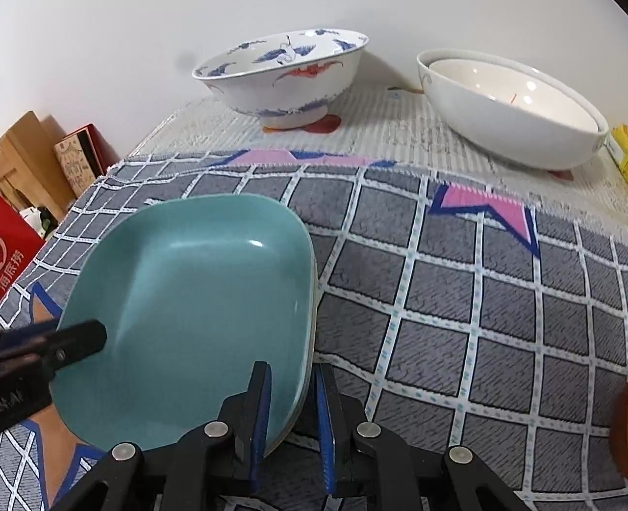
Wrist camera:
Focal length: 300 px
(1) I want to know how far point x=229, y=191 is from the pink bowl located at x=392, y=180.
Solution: I can't spot any pink bowl.
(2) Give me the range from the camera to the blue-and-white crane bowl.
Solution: Approximately 0.210 m
